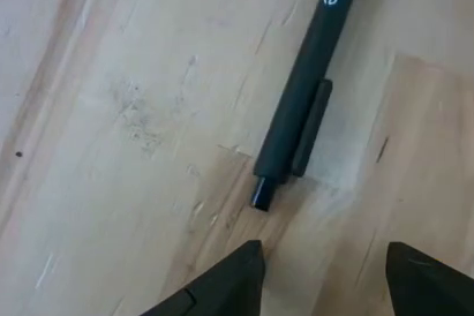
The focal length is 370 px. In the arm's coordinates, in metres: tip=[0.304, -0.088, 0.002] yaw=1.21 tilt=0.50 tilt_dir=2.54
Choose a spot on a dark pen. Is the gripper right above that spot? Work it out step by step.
Dark pen: at (300, 110)
Where the gripper would land: (324, 257)
Offset right in the picture ≈ -0.008 m
Offset up in the picture ≈ 0.042 m
Picture right, in the arm's axes = (cos(yaw), sin(yaw)) = (cos(1.21), sin(1.21)) = (0.353, 0.936)
Picture up, in the arm's axes = (-sin(yaw), cos(yaw)) = (-0.936, 0.353)
Move = offset right × picture right + offset up × picture up = -0.008 × (0.353, 0.936) + 0.042 × (-0.936, 0.353) = (-0.042, 0.007) m
New position = tip + move = (0.304, -0.088) + (-0.042, 0.007) = (0.262, -0.081) m
Distance to move = √((-0.042)² + 0.007²) = 0.043 m
Lined up (within 0.02 m)? 0.043 ≥ 0.02, so no
